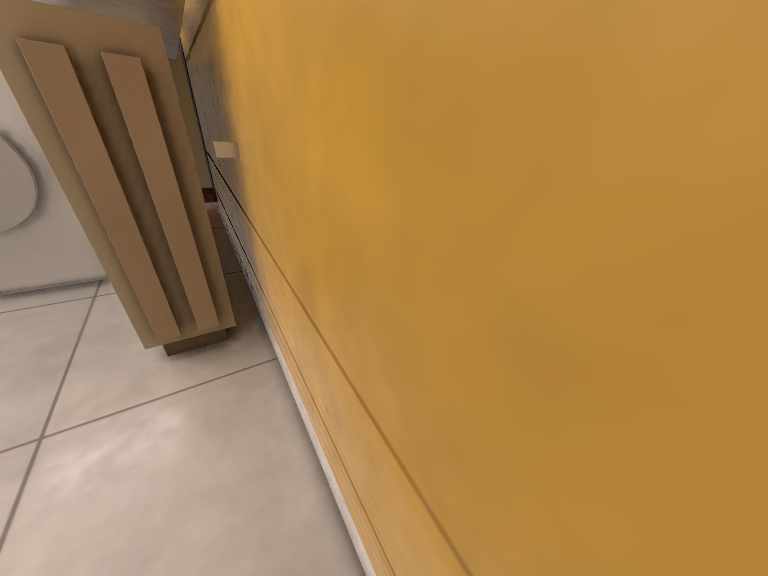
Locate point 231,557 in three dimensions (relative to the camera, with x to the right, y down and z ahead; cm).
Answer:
(-25.9, 45.7, 45.7)

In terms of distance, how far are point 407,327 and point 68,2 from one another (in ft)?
3.395

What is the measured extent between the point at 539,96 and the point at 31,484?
94.5cm

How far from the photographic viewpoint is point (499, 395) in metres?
0.123

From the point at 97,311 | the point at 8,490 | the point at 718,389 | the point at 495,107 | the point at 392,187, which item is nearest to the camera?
the point at 718,389

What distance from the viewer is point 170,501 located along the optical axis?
512mm

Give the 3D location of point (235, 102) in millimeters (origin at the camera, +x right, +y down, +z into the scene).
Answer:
(-272, -339, 493)

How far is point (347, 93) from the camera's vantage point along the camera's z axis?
0.569 feet

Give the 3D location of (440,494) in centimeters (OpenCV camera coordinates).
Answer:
(3.9, 14.3, 18.7)

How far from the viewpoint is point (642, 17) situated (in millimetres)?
62

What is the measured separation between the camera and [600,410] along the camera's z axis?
89 mm

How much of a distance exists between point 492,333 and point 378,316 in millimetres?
102

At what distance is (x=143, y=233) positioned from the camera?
599mm

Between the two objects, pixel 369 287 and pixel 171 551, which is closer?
pixel 369 287

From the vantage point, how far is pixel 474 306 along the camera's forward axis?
4.88 inches

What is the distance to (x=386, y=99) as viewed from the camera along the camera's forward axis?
0.470 ft

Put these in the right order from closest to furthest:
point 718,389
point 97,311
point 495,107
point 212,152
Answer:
point 718,389
point 495,107
point 97,311
point 212,152

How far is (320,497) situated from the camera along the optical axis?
0.540 meters

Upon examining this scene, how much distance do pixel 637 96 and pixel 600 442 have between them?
10.2 centimetres

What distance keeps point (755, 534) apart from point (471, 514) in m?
0.129

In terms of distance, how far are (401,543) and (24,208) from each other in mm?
1374

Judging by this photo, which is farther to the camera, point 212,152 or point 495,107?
point 212,152

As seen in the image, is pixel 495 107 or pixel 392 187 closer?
pixel 495 107
